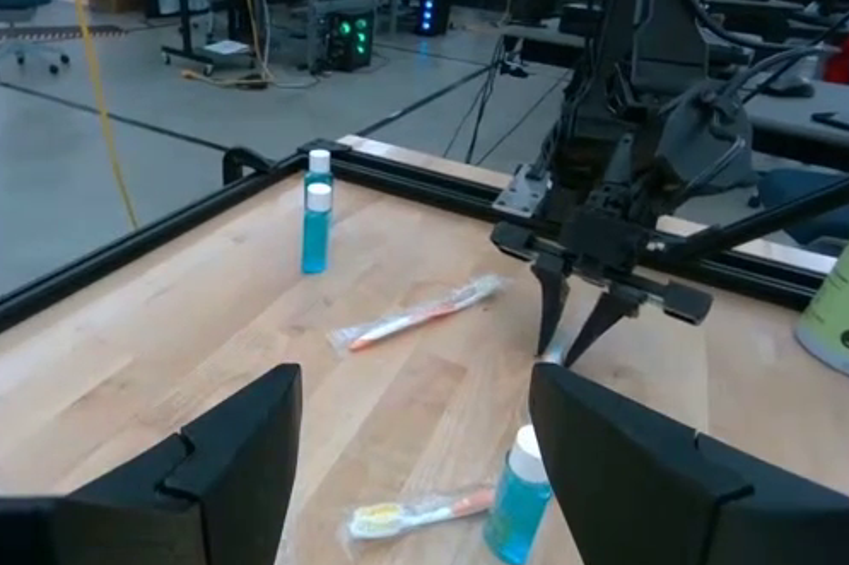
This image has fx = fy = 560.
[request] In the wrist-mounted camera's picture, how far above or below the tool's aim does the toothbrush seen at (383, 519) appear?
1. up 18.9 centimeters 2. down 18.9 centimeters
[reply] 2. down 18.9 centimeters
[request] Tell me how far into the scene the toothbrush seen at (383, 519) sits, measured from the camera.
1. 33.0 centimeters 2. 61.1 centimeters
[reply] 1. 33.0 centimeters
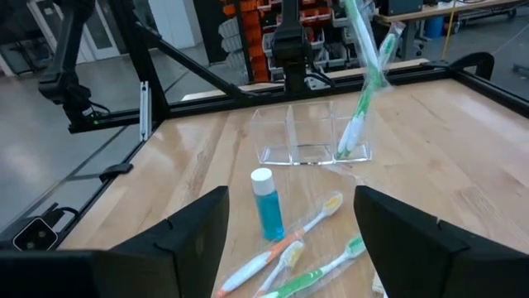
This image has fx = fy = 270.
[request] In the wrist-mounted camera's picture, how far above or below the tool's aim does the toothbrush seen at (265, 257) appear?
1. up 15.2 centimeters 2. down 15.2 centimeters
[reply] 2. down 15.2 centimeters
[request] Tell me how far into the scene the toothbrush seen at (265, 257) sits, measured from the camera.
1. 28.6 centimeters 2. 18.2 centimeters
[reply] 1. 28.6 centimeters
